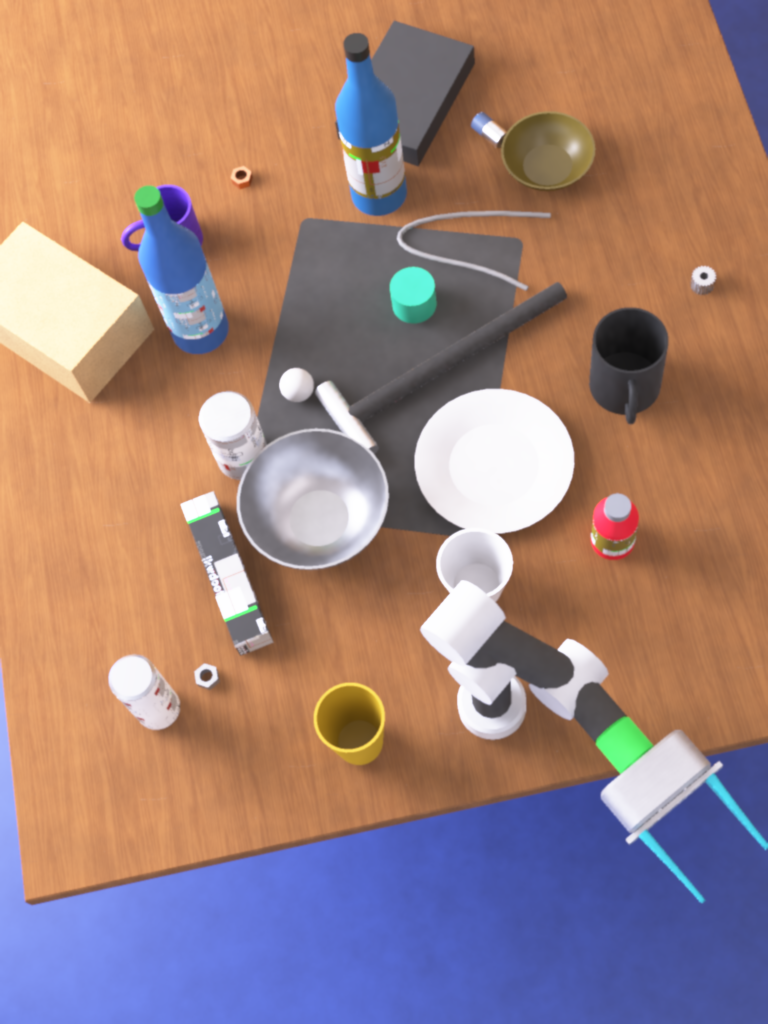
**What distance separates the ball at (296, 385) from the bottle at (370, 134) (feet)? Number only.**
1.1

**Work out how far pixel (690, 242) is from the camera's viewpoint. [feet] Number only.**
6.4

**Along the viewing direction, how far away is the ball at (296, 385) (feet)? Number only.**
6.2

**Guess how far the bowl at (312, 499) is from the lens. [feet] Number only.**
6.1

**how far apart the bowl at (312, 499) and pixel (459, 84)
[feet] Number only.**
2.1

